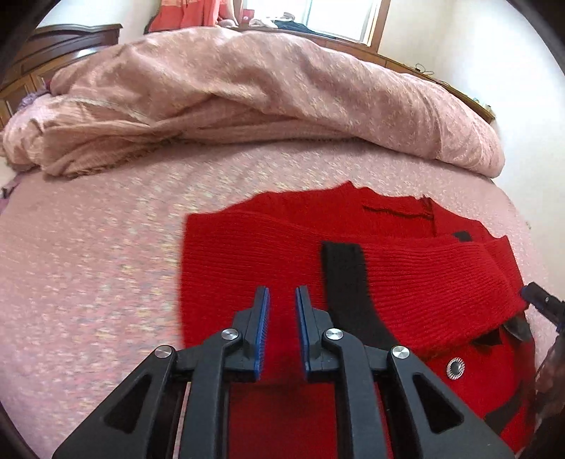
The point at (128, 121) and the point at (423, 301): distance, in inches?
Approximately 16.2 inches
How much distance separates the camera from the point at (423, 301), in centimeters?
Approximately 13.8 centimeters
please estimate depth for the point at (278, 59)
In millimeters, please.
Approximately 228 millimeters
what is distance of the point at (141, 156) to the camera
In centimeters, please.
Approximately 27.4 centimeters
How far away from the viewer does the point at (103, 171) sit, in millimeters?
Approximately 246 millimeters
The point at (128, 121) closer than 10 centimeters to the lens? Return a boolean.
False
